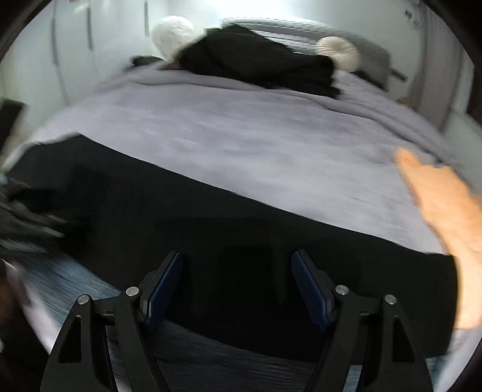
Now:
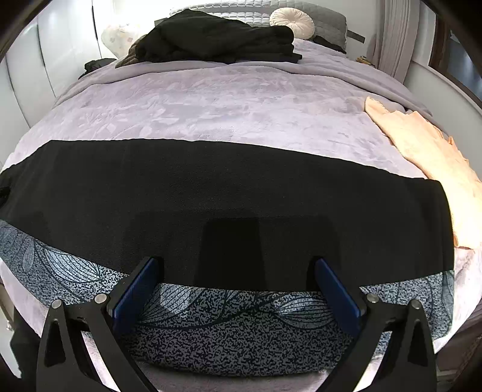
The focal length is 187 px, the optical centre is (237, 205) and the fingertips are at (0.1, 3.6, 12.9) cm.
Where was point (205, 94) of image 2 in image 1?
[236, 120]
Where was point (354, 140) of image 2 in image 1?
[376, 197]
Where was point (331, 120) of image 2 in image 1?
[358, 171]
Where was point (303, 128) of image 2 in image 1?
[328, 178]
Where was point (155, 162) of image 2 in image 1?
[165, 193]
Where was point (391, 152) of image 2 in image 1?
[412, 215]
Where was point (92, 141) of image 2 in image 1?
[113, 147]
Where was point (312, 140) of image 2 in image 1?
[333, 195]
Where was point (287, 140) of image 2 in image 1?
[307, 191]
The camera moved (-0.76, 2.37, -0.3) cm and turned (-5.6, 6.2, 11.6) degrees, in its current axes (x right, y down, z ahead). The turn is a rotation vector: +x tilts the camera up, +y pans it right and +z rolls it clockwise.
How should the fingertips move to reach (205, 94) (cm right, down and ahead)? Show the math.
Match in image 1: (236, 120)
Lens distortion: too large to triangulate
Depth by eye ≈ 24.4 cm
Right of the camera ≈ -4.8 cm
Down from the camera ≈ -16.8 cm
Offset = (right, down, depth) - fingertips = (-4.8, -16.8, 24.4) - (0.1, 3.6, 12.9) = (-4.9, -20.4, 11.5) cm
Between the fingers? no
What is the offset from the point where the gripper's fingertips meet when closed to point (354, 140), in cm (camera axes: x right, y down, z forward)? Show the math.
Match in image 1: (376, 197)
Lens distortion: too large to triangulate
Depth by eye ≈ 18.4 cm
Right of the camera ≈ 14.2 cm
Down from the camera ≈ -7.9 cm
Offset = (right, down, depth) - fingertips = (14.2, -7.9, 18.4) - (0.1, 3.6, 12.9) = (14.1, -11.5, 5.5) cm
Between the fingers? no
